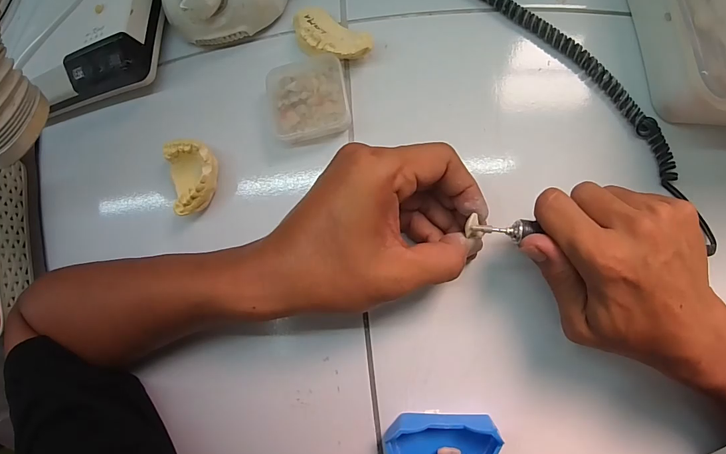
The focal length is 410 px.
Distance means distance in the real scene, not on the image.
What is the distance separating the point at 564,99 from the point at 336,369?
0.833ft

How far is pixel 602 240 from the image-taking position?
186mm

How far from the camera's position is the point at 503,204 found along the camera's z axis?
0.262 m

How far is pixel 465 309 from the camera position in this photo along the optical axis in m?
0.264

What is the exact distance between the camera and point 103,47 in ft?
0.816

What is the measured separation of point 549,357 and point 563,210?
0.376 feet

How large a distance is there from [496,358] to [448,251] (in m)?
0.095

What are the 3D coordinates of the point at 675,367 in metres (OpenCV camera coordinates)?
(0.186, 0.089, 0.182)

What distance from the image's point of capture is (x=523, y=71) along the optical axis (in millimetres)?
262

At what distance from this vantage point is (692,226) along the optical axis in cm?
18.3

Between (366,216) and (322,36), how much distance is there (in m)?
0.151

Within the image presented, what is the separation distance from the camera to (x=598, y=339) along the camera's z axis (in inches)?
7.82

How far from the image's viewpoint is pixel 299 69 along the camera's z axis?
285 millimetres

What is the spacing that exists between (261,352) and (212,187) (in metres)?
0.125

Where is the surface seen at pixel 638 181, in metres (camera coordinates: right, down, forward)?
(0.201, -0.032, 0.248)

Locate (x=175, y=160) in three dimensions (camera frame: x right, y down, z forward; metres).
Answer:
(-0.141, -0.048, 0.280)

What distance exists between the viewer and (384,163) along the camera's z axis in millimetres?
201

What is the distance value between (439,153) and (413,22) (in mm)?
129
